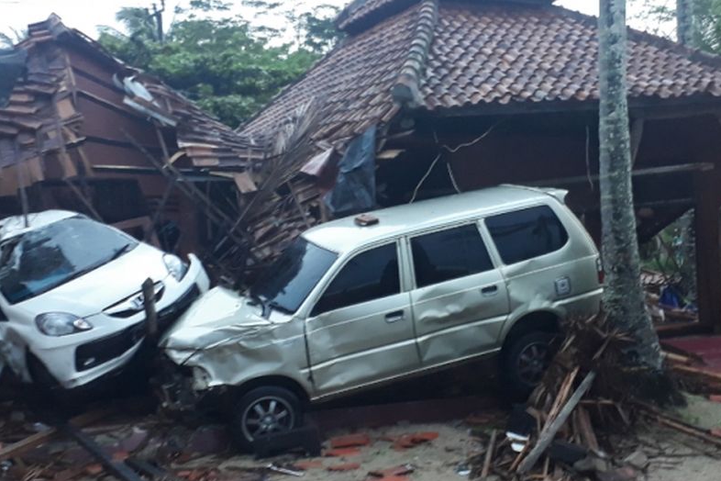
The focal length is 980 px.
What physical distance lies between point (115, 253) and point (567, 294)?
4799 mm

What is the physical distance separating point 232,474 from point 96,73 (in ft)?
27.3

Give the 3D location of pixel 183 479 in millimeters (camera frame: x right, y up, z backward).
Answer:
(-1394, -1876, -7781)

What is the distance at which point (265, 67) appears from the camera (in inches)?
1057

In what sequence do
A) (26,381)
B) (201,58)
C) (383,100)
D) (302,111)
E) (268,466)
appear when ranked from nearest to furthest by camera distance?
(268,466) → (26,381) → (383,100) → (302,111) → (201,58)

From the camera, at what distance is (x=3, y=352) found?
33.1 ft

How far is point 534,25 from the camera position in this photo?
603 inches

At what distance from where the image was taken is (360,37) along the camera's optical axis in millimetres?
17508

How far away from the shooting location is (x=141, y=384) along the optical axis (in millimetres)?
10131

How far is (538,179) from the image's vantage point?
13.1m

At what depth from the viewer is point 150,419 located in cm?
948

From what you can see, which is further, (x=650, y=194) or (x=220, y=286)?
(x=650, y=194)

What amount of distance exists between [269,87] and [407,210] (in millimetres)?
17421

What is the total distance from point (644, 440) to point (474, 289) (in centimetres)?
202

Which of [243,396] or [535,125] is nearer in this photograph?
[243,396]

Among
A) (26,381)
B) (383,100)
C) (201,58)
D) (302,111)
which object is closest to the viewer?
(26,381)

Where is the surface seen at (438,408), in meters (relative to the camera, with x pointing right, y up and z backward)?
(0.76, -1.64, -9.60)

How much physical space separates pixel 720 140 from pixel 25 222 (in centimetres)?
918

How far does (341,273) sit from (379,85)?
4817 mm

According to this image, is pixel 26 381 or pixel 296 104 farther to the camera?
pixel 296 104

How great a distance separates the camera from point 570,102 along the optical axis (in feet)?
39.9

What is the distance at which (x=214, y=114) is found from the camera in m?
25.0

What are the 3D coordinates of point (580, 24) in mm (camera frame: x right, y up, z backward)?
(3473, 3415, -15431)
